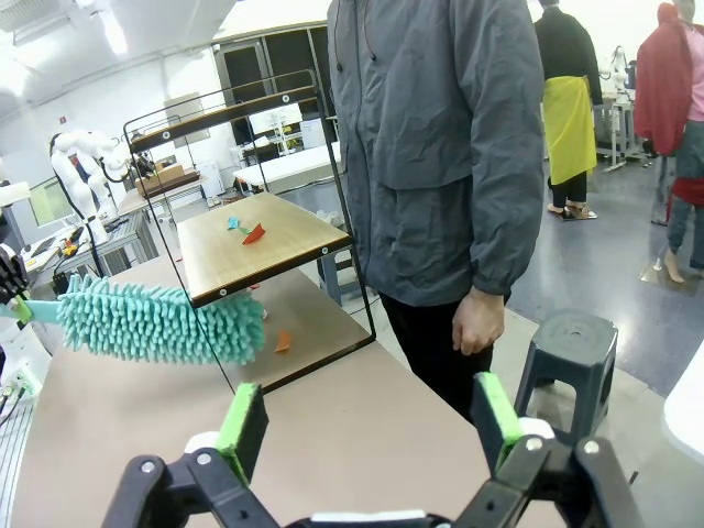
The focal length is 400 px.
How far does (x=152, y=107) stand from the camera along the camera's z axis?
5.033 meters

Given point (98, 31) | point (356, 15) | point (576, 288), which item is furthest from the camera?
point (98, 31)

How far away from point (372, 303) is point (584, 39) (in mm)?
2302

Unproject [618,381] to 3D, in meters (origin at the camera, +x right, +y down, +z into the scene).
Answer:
(1.040, 0.416, 1.267)

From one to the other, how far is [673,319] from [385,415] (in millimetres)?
1783

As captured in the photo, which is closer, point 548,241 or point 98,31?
point 548,241

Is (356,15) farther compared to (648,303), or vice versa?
(648,303)

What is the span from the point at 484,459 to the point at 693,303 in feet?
6.336

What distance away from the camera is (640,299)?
1.627 meters

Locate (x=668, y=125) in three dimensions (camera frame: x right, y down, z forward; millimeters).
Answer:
(1479, -699, 1337)

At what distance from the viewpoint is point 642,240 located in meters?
2.105

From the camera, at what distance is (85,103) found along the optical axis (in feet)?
14.704

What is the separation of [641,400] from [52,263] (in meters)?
3.095

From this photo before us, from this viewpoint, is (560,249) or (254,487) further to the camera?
(560,249)

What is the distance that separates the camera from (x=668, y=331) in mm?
1376

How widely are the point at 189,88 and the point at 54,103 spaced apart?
2.163 metres

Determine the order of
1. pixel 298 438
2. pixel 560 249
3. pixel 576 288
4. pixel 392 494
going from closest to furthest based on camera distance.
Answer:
pixel 392 494 < pixel 298 438 < pixel 576 288 < pixel 560 249

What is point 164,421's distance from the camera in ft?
1.558

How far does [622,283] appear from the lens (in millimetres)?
1801

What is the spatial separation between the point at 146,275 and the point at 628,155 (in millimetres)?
4816

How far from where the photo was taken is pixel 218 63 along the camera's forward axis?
5361 mm

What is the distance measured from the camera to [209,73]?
5332mm

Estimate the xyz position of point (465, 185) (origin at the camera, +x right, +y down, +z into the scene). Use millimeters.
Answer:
(164, -130, 550)
